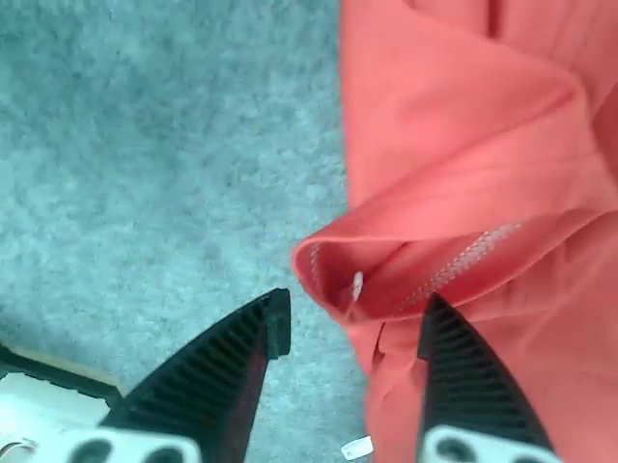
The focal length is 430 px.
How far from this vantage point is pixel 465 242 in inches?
5.38

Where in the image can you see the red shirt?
[483, 145]

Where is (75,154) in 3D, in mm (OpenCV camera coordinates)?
(-89, -28, 160)

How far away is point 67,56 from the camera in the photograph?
0.141 m

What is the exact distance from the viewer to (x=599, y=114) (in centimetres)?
13.2

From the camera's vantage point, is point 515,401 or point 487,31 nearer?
point 515,401

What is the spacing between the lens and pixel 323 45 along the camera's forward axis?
131mm

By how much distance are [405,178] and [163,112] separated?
3.31 inches

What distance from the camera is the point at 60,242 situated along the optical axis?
0.602 feet

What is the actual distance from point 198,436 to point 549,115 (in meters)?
0.124

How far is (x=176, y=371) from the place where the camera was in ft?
0.305

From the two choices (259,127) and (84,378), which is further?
(84,378)

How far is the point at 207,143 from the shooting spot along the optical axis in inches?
5.99

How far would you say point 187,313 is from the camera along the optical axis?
199 mm

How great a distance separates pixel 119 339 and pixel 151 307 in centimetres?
3.1

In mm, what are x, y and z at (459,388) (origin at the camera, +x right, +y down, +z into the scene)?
(29, 32, 91)

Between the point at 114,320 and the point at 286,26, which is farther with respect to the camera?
the point at 114,320
